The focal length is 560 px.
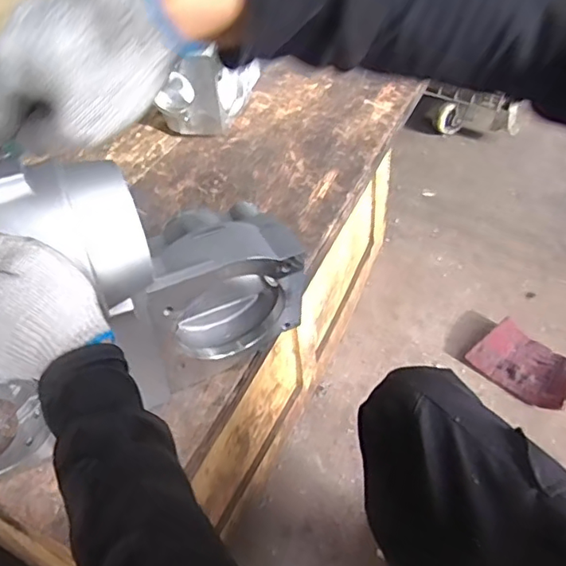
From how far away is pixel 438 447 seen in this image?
60.3 cm

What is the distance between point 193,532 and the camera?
11.44 inches

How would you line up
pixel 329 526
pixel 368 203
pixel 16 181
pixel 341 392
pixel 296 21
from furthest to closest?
pixel 368 203
pixel 341 392
pixel 329 526
pixel 16 181
pixel 296 21

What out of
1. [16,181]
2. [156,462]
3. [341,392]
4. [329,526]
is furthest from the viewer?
[341,392]

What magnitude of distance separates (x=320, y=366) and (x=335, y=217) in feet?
1.590

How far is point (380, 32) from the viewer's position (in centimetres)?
28.1

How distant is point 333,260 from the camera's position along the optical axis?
1278 millimetres

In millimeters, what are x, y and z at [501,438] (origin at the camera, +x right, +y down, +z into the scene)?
(224, 159, 612)

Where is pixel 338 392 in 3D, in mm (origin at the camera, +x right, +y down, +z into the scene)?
(113, 226, 1196)

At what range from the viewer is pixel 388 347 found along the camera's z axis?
1.277 meters

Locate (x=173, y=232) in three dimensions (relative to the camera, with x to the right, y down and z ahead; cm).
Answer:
(-12.5, -5.9, 62.3)

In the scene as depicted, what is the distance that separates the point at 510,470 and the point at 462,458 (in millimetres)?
45

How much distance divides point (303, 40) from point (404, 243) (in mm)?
1265

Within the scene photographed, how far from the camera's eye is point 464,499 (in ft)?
1.887

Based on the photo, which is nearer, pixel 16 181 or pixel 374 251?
pixel 16 181

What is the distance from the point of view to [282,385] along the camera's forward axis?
1050 millimetres

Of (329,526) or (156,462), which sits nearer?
(156,462)

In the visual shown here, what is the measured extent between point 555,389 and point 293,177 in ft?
2.208

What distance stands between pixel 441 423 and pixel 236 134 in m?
0.637

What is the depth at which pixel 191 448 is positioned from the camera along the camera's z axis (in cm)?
58.3

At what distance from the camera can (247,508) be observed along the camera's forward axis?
1.021 m

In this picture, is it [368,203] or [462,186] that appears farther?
[462,186]

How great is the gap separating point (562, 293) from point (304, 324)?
62.8 cm
